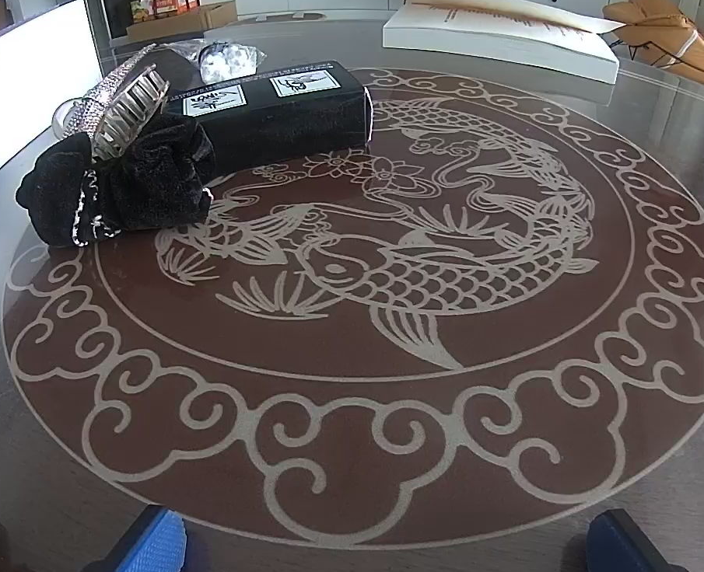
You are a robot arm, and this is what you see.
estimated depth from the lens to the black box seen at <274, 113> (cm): 22
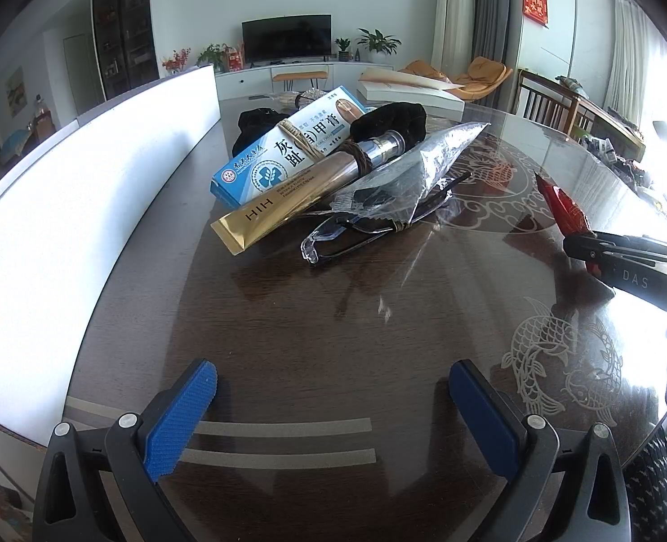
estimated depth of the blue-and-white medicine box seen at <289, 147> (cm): 18
